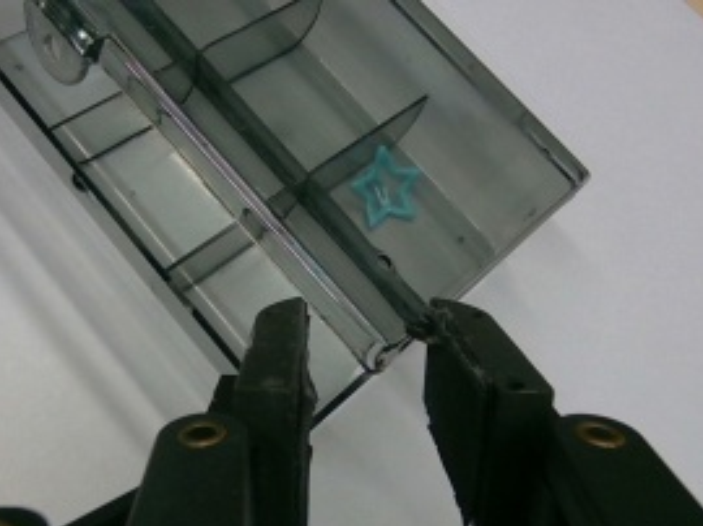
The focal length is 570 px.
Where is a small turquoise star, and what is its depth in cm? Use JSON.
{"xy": [386, 199], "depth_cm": 21.6}
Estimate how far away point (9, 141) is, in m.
0.198
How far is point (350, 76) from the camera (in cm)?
23.3
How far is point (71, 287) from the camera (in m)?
0.185
